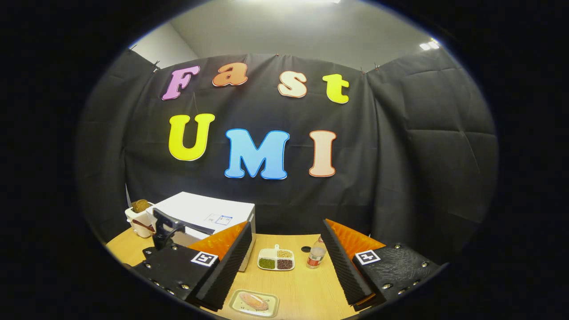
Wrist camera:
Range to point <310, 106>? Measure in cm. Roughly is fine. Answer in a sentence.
From the lens, point <310, 106> is about 78 centimetres away.
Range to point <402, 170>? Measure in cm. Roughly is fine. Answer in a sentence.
From the lens, point <402, 170> is about 53 centimetres away.
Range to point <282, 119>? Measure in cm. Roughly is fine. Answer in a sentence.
From the lens, point <282, 119> is about 76 centimetres away.
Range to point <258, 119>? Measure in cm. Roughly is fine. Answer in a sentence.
From the lens, point <258, 119> is about 74 centimetres away.
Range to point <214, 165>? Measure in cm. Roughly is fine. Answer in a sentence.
From the lens, point <214, 165> is about 71 centimetres away.
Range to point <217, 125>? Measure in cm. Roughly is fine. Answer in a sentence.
From the lens, point <217, 125> is about 70 centimetres away.
